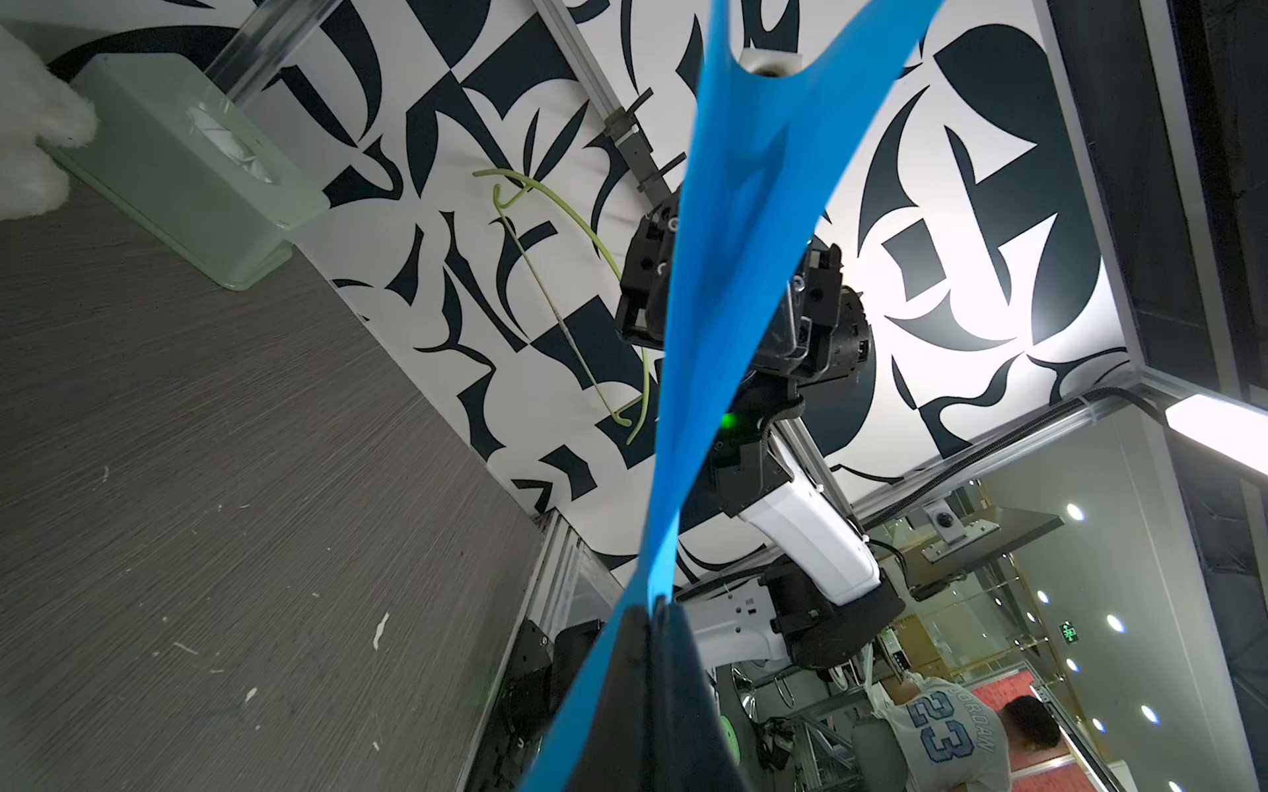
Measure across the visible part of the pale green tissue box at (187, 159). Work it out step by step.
True size ≈ 15.4 cm
Opposite edges: (139, 222), (231, 104)
Size in pixels = √((231 − 139)² + (222 − 104)²) = 150 px
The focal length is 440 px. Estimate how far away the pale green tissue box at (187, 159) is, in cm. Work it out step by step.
Distance = focal length × true size ÷ size in pixels = 440 × 15.4 ÷ 150 = 45.2 cm
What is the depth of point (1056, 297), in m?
0.650
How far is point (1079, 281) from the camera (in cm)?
64.1
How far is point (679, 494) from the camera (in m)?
0.090
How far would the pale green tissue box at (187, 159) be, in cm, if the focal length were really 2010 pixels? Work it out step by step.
Distance = focal length × true size ÷ size in pixels = 2010 × 15.4 ÷ 150 = 206.4 cm
